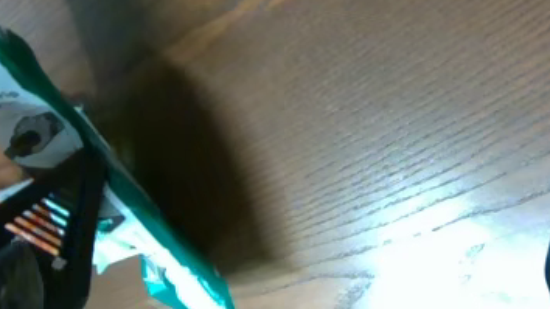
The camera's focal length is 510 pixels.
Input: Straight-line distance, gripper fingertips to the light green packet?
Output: 0.210 m
